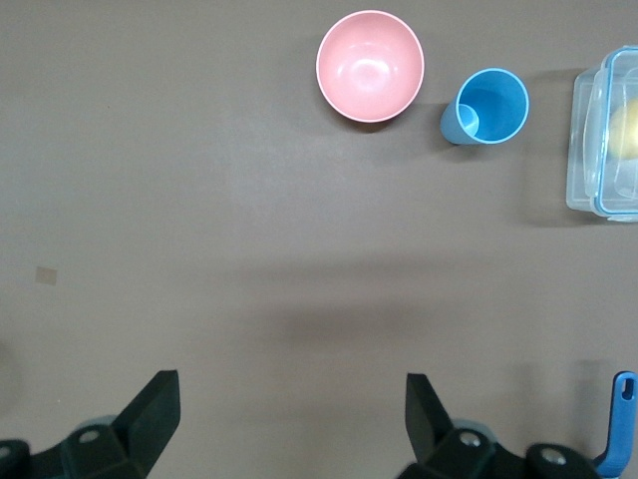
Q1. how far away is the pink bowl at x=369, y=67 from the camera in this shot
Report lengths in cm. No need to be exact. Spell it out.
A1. fifty-two centimetres

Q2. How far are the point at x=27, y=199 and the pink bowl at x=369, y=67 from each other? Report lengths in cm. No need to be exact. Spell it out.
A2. fifty-two centimetres

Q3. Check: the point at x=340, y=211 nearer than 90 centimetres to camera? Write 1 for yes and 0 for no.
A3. 1

